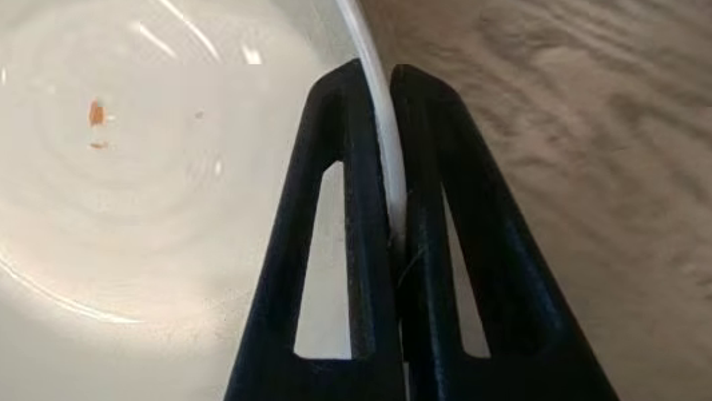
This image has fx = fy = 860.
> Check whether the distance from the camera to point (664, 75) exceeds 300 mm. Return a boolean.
True
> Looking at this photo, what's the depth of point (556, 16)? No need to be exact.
670 mm.
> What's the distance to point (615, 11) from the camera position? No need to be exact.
658 mm.
